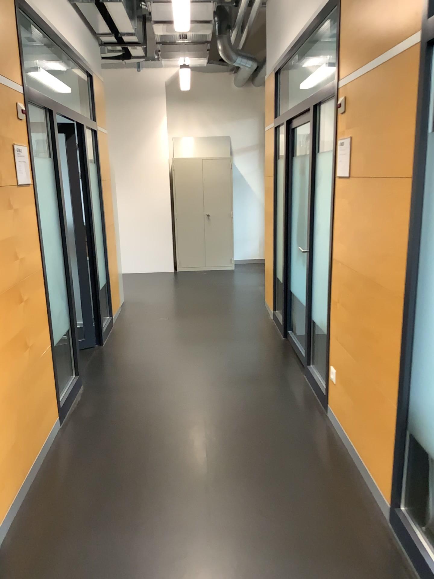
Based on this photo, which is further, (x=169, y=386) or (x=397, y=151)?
(x=169, y=386)

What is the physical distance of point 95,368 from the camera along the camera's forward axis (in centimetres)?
412

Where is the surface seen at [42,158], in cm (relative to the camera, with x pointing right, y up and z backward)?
(-116, 83, -322)

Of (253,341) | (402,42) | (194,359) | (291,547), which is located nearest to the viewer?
(402,42)

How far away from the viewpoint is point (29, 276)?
8.48ft

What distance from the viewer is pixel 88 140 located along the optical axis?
14.3 feet

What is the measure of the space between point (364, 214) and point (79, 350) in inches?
119

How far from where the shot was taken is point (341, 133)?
108 inches

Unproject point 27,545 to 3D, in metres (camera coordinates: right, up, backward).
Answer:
(-0.84, -1.17, -2.15)

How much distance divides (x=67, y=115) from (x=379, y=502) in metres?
3.39

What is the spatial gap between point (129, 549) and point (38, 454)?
856mm

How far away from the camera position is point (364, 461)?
101 inches

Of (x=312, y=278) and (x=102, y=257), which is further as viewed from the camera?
(x=102, y=257)

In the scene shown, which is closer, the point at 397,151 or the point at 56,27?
the point at 397,151

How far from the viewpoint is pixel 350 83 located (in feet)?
8.39

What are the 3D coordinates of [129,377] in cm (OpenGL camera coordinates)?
(-71, -77, -392)

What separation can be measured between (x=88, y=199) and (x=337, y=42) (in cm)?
251

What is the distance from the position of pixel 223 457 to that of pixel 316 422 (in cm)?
71

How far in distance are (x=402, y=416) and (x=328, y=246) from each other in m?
1.34

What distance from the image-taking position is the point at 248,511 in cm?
235

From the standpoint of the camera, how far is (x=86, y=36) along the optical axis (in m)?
4.43

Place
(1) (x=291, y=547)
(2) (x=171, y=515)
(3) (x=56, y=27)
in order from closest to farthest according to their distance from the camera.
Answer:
1. (1) (x=291, y=547)
2. (2) (x=171, y=515)
3. (3) (x=56, y=27)

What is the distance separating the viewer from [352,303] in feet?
8.84
